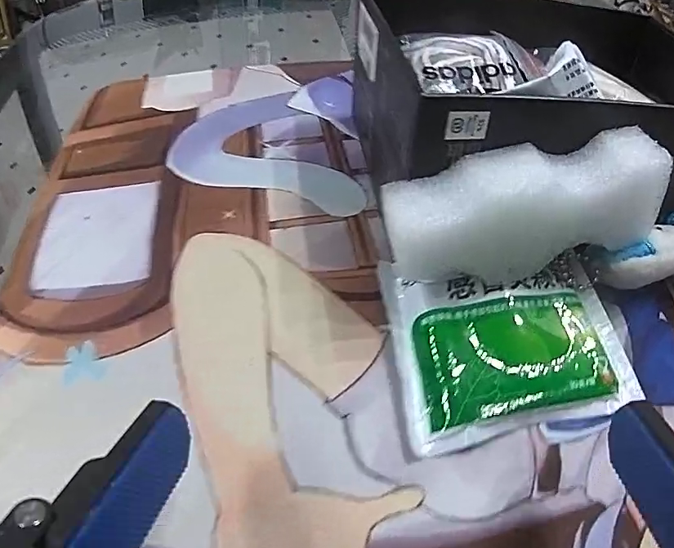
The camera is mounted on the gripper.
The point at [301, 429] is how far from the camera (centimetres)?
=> 14.4 centimetres
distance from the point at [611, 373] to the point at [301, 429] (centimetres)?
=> 10.2 centimetres
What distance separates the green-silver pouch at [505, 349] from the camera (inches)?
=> 5.9 inches
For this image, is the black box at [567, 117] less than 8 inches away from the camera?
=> yes
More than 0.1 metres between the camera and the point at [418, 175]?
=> yes
